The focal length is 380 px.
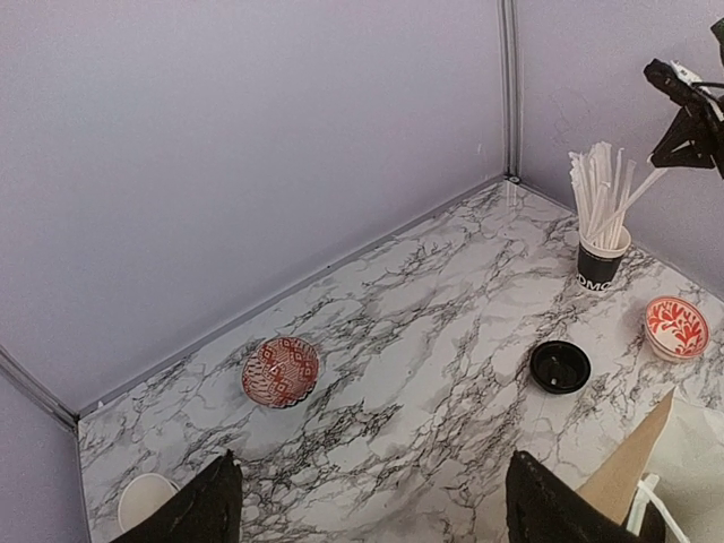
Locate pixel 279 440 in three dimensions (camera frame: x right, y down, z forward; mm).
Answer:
(-127, 229, 501)

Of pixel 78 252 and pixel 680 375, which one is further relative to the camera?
pixel 78 252

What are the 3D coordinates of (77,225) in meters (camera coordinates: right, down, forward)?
(-0.449, -0.082, 0.467)

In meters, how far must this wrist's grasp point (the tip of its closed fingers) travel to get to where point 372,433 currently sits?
0.423

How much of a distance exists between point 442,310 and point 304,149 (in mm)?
358

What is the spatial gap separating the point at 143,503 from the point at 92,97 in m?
0.531

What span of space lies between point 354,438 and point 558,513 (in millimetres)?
461

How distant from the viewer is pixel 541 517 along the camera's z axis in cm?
6.9

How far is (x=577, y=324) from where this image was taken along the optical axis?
0.544 m

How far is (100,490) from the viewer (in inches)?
18.12

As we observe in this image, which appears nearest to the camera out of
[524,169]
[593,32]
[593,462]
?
[593,462]

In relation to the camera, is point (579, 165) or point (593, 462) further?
point (579, 165)

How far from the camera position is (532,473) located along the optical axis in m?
0.077

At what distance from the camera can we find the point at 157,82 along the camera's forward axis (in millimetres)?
439

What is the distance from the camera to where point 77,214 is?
0.460 m

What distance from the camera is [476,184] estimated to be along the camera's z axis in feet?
2.937

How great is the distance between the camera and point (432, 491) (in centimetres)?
41.2

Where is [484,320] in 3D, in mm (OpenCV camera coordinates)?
(184, 66, 590)

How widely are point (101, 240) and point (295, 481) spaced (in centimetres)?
46.6

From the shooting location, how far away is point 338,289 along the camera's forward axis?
708 millimetres

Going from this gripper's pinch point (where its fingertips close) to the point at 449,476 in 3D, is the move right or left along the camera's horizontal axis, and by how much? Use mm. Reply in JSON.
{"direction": "right", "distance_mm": 98}

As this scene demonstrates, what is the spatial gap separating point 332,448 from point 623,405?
0.408 metres

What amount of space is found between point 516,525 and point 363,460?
0.419m

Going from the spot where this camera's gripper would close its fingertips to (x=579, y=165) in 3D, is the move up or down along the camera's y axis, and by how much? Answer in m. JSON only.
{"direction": "up", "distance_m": 0.223}

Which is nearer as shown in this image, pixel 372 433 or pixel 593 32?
pixel 372 433

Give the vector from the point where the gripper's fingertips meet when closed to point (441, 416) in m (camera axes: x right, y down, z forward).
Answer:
(0.097, 0.132, 0.393)

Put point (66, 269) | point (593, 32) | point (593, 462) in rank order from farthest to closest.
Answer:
point (593, 32) > point (66, 269) > point (593, 462)
